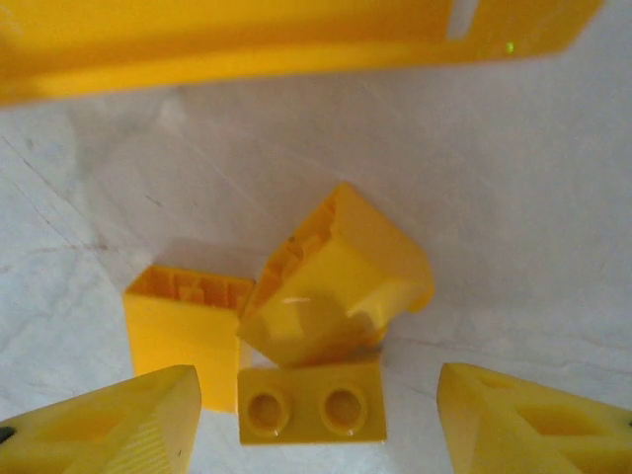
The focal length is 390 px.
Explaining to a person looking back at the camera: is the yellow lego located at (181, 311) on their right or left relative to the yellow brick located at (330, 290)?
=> right
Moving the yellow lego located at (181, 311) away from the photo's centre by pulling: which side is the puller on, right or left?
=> left
